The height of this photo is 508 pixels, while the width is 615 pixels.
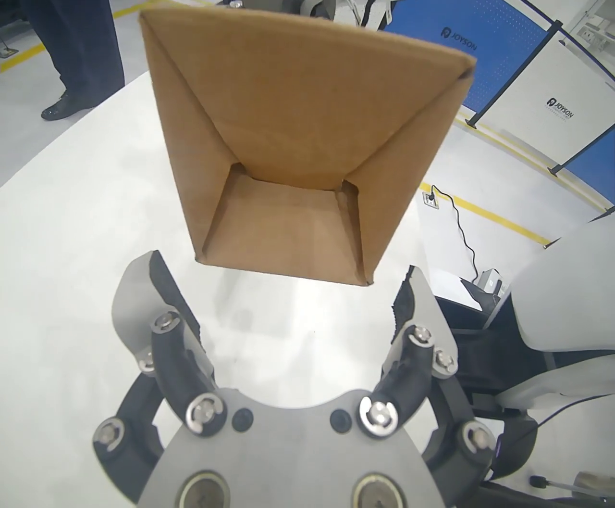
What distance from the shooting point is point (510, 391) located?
1.674 feet

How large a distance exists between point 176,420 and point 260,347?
0.096 meters

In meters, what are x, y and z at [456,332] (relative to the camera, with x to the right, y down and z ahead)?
(0.492, 0.224, 0.675)

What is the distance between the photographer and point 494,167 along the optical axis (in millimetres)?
2218

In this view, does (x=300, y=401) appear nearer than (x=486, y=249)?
Yes

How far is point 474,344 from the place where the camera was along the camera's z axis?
638mm

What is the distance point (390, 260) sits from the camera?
37.8 cm

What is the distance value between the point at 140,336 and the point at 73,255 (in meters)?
0.233

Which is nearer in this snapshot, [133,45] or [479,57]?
[133,45]

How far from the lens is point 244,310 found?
10.20 inches

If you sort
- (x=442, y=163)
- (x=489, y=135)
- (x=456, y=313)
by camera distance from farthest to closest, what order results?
1. (x=489, y=135)
2. (x=442, y=163)
3. (x=456, y=313)

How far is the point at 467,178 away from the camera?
1937 millimetres

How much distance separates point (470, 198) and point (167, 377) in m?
2.318

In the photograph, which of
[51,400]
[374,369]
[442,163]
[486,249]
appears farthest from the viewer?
[442,163]

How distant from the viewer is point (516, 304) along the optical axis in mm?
389

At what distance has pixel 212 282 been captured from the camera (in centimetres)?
26.3

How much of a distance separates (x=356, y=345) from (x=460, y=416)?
0.223 m

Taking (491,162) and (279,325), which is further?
(491,162)

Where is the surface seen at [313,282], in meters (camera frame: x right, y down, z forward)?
(0.027, 0.032, 0.308)

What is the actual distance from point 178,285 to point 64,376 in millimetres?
121

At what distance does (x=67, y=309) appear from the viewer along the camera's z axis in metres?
0.204

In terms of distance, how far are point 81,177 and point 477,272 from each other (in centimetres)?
182.2

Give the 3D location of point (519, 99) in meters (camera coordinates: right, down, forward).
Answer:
(2.547, -1.790, 2.344)
